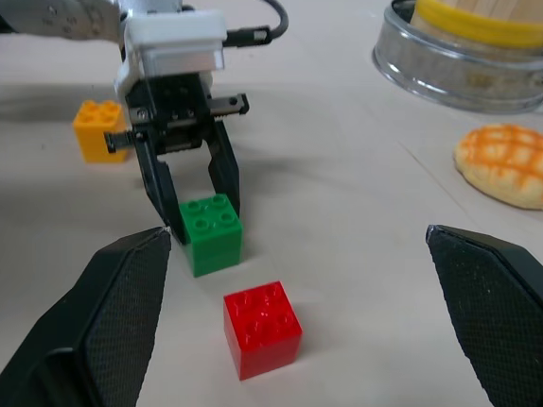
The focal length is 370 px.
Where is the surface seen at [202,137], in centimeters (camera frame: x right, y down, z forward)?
(-4.6, -4.4, 24.8)

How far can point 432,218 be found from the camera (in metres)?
0.276

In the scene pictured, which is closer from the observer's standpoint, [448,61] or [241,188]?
[241,188]

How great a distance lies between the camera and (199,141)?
9.82 inches

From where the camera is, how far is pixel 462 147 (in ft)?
1.055

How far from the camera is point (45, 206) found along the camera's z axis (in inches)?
9.80

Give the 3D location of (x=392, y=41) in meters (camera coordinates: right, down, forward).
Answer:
(0.140, -0.189, 0.430)

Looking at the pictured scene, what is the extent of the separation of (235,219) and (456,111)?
0.993 feet

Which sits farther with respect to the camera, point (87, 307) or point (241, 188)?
point (241, 188)

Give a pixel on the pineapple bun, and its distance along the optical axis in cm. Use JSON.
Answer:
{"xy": [515, 166], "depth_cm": 29.0}

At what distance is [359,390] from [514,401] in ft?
0.421

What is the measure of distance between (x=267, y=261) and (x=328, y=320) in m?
0.052

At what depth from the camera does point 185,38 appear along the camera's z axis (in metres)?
0.172

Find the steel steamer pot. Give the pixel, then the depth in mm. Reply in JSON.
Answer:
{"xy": [466, 61], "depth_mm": 381}

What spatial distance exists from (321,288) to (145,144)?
13.7 centimetres

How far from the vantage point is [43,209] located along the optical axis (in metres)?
0.247

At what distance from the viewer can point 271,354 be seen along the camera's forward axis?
0.586 feet

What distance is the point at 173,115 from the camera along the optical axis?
22.0 cm

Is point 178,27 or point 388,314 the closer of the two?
point 178,27
